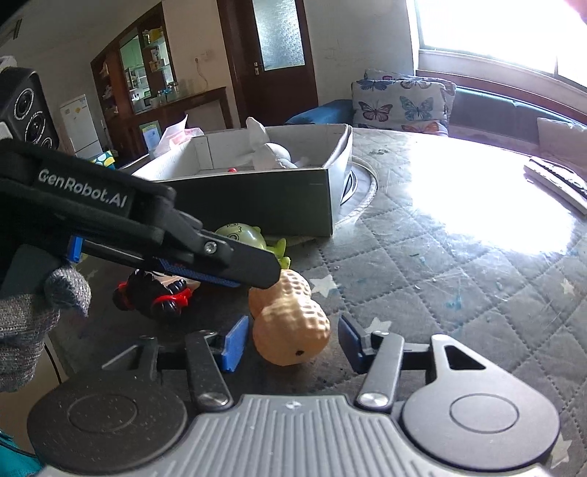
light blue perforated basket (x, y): Not visible.
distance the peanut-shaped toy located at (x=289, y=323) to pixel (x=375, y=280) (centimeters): 11
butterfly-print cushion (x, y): (x=399, y=106)
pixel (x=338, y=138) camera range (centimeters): 37
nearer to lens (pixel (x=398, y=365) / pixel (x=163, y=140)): pixel (x=398, y=365)
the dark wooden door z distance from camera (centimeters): 212
